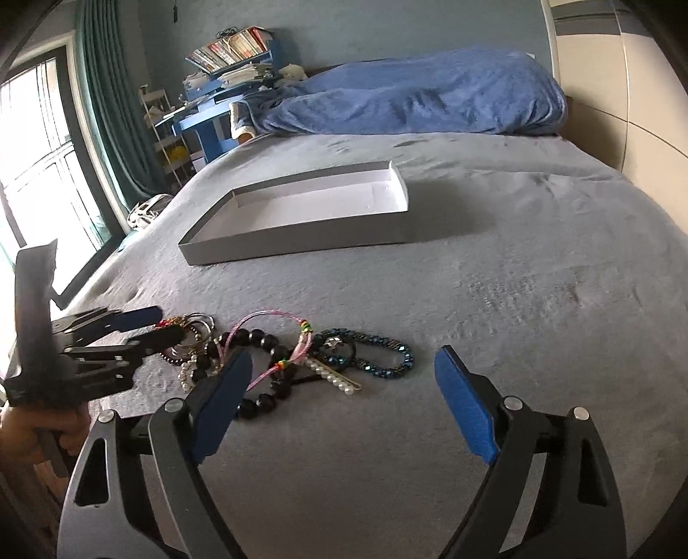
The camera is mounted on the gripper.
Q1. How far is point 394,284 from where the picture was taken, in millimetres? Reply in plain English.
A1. From the lens, point 394,284 is about 231 millimeters away.

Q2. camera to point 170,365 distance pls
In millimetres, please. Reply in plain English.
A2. Point 170,365 sits 200 millimeters from the camera.

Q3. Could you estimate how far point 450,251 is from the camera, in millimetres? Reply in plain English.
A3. The distance from the camera to point 450,251 is 250 millimeters.

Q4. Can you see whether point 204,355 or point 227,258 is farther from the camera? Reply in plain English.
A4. Looking at point 204,355 and point 227,258, the one further back is point 227,258.

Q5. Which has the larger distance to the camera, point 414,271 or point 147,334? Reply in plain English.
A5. Of point 414,271 and point 147,334, the one sitting further away is point 414,271.

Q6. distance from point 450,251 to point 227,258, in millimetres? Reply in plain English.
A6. Point 450,251 and point 227,258 are 257 millimeters apart.

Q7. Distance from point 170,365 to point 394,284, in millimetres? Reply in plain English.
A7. The actual distance between point 394,284 and point 170,365 is close to 222 millimeters.

